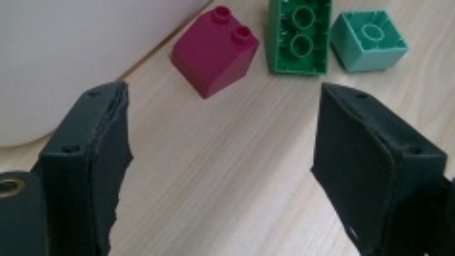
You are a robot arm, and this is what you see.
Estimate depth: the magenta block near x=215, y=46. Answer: Maybe 21.5 centimetres.
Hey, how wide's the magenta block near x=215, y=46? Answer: 4.1 centimetres
